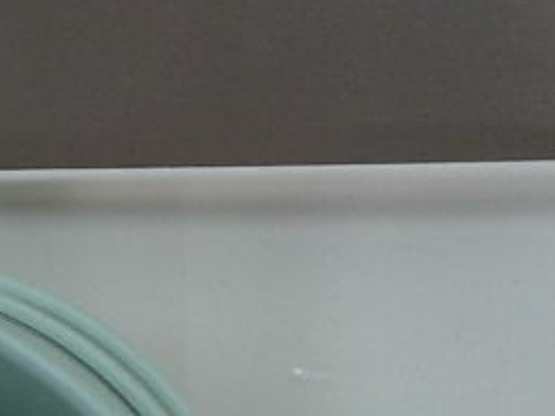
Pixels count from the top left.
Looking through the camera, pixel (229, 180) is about 9.0 inches away.
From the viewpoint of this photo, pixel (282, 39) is 9.1 inches away.
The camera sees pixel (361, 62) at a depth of 9.1 inches.
